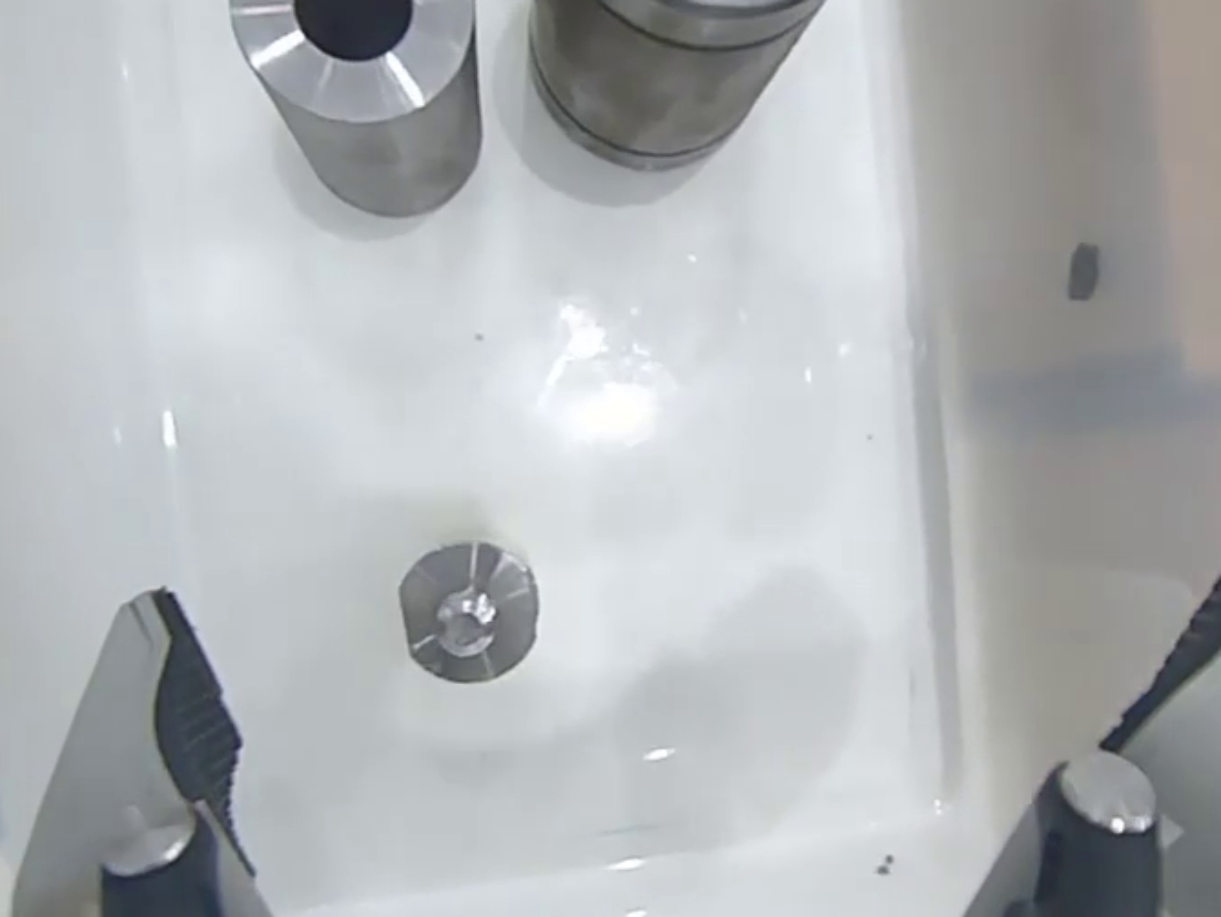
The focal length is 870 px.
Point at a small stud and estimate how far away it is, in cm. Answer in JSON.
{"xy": [469, 613], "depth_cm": 14.9}
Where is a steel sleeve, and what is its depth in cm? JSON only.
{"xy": [363, 55], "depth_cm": 13.9}
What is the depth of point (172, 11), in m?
0.176
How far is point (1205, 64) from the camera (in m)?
0.123
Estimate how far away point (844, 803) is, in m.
0.212
